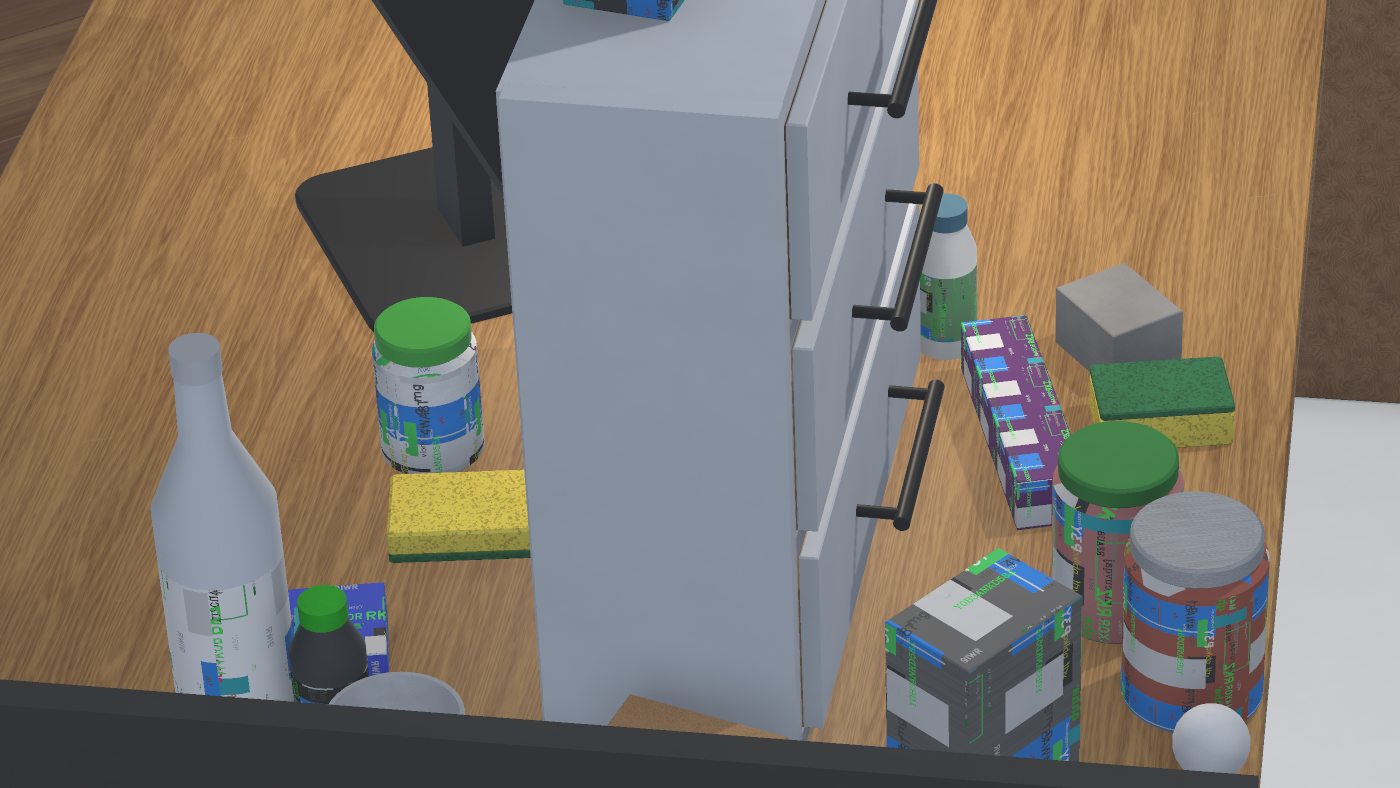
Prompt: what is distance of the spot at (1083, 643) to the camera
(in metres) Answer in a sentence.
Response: The picture puts the spot at (1083, 643) at a depth of 2.81 m.

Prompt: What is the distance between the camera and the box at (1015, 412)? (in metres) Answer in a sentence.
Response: The camera is separated from the box at (1015, 412) by 2.94 m.

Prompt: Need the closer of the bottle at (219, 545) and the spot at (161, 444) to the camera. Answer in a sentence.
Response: In this photo, of the bottle at (219, 545) and the spot at (161, 444), the one closer to the camera is the bottle at (219, 545).

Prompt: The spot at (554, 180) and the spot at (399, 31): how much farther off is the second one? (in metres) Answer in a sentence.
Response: With the spot at (554, 180) set to zero depth, the spot at (399, 31) sits at 0.67 m.

